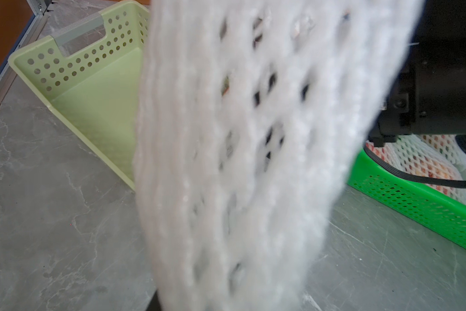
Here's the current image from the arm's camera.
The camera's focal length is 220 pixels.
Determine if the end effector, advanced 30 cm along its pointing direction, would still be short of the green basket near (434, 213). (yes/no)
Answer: No.
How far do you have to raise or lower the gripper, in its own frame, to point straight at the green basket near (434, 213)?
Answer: Down: 10.8 cm.
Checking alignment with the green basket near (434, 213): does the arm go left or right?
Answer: Right.
